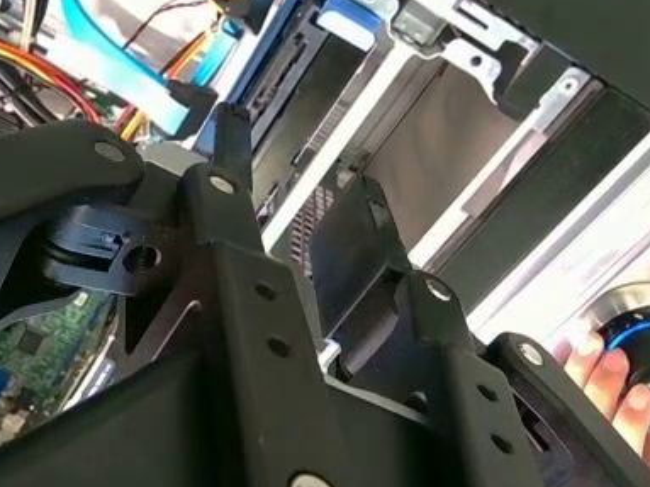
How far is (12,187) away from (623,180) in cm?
37.3

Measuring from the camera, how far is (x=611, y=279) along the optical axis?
1.416 feet

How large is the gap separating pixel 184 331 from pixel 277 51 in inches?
4.98

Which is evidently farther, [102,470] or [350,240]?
[350,240]

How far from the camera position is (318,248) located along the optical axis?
0.536ft

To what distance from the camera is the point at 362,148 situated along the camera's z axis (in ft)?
1.23

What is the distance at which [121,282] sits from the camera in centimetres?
11.6

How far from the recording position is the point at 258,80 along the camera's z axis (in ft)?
0.67

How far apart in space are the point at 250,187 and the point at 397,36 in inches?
3.43

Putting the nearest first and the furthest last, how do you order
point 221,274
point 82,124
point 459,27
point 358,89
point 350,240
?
point 221,274 → point 82,124 → point 350,240 → point 459,27 → point 358,89

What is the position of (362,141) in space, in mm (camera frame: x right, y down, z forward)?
(20, -56, 373)

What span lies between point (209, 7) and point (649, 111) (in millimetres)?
224

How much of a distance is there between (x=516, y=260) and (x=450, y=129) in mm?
98

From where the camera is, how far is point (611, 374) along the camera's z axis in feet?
1.35

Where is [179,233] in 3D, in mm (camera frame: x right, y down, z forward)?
(-24, -2, 109)

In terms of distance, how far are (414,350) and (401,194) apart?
206 mm

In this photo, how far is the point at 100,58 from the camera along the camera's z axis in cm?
15.1

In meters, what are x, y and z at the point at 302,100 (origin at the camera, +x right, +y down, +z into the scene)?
(-0.007, -0.044, 0.205)

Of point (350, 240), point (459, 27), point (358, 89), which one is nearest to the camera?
point (350, 240)

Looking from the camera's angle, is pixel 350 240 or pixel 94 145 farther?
pixel 350 240

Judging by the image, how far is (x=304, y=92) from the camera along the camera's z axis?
20.3 centimetres

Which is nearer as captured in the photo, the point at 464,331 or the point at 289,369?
the point at 289,369

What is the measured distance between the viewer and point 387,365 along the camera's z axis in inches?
4.77
